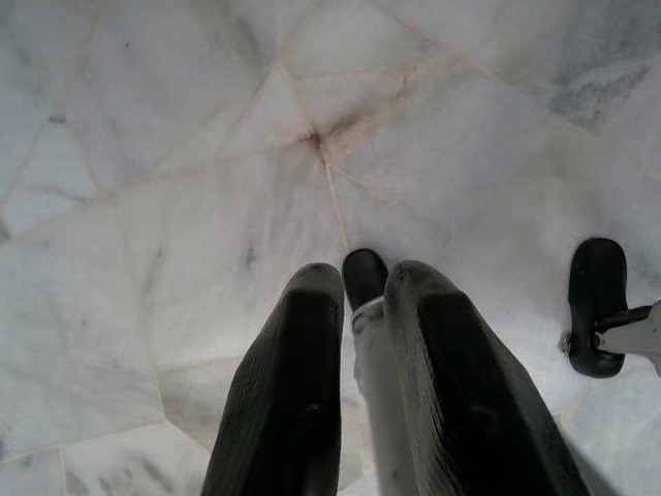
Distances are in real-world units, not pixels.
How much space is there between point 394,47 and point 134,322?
64.3 cm

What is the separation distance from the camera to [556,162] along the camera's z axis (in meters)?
0.625

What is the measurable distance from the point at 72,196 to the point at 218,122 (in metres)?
0.306

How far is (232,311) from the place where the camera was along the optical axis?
2.323 feet

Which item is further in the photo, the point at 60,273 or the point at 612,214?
the point at 60,273

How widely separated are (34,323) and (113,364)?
0.174 meters

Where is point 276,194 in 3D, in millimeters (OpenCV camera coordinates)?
(-95, -85, 690)

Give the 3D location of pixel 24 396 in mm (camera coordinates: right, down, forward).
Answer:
(-581, 282, 775)

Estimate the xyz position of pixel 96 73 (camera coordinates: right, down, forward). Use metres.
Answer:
(-0.422, -0.307, 0.735)

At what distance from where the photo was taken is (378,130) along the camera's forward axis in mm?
662

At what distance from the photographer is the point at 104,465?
2.487 ft

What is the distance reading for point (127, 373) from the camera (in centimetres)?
74.4

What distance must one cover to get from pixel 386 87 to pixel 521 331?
437mm

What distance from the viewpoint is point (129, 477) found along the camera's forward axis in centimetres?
75.1

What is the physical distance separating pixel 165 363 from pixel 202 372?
0.071 m

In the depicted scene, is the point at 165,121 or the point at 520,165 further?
the point at 165,121

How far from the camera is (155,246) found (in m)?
0.726

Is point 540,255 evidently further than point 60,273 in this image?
No

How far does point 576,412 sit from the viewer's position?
0.635 m

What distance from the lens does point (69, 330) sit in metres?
0.759

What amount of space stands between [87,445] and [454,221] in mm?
771
